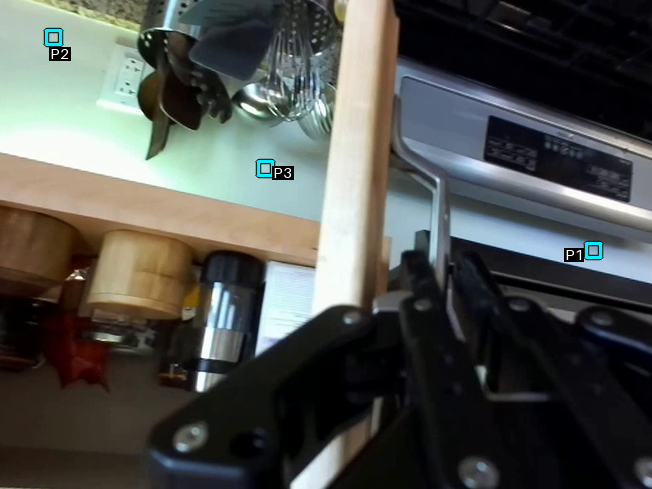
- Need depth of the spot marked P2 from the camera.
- That's 80.2cm.
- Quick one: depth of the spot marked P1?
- I'd say 101.5cm.
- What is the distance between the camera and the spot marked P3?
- It's 84.6cm away.
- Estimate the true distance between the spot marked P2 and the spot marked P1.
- Roughly 106.1cm.
